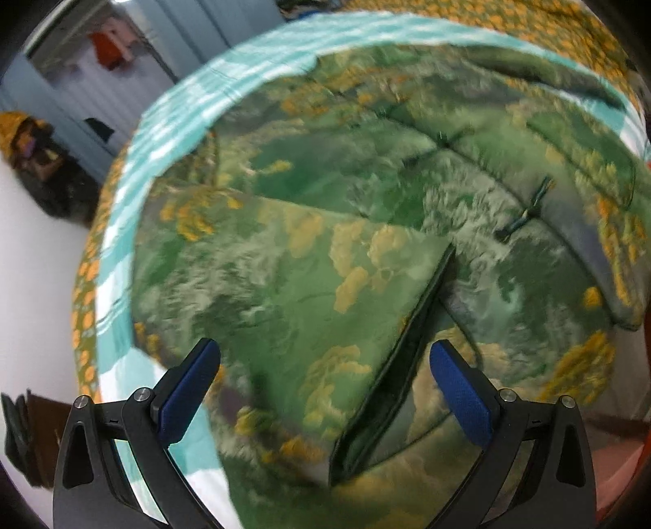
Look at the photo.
> whether the point at [370, 144] is farther from the viewer than the point at [223, 462]
yes
> The point at [421, 439] vs the point at [405, 235]: is the first one farther from the camera?
no
> Which is the more faraway one, the point at [446, 130] or the point at [315, 261]?
the point at [446, 130]
> distance camera the point at [263, 267]
A rough figure will do.
around 15 cm
